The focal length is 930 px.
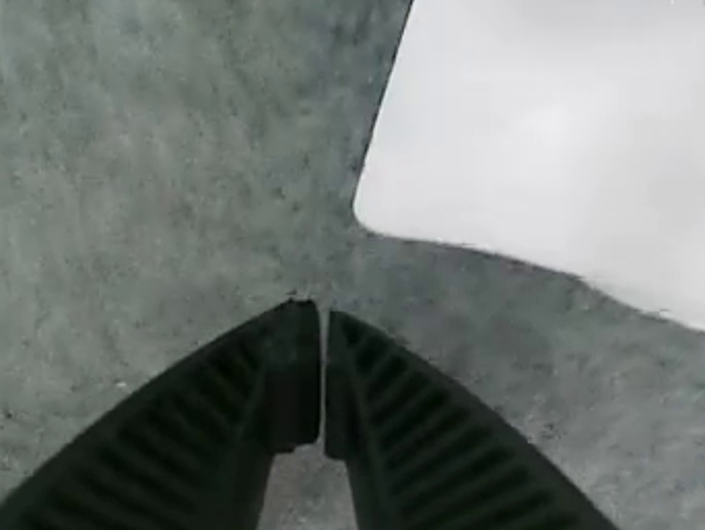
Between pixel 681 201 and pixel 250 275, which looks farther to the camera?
pixel 250 275

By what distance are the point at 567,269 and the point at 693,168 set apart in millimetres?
33

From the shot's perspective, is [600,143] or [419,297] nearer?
[600,143]

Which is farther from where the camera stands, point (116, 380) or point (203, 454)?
point (116, 380)

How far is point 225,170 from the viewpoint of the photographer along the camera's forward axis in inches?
8.89

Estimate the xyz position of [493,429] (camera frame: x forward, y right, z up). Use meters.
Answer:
(0.108, 0.016, -0.019)

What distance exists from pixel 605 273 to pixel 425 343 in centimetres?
6.5

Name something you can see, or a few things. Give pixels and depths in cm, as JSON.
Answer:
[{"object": "white shirt", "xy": [693, 54], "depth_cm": 17.4}]

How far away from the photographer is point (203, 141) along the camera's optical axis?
0.730ft

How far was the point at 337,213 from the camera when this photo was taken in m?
0.23

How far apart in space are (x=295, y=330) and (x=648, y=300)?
0.10 metres

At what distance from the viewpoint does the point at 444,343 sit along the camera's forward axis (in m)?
0.25

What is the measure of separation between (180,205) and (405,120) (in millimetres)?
72

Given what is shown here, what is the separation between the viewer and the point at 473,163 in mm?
185

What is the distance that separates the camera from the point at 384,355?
0.12 metres

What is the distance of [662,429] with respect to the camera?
0.26m

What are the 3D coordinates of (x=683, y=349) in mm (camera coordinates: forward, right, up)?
(246, 87, -22)

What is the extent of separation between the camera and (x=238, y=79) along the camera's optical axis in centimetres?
21.5
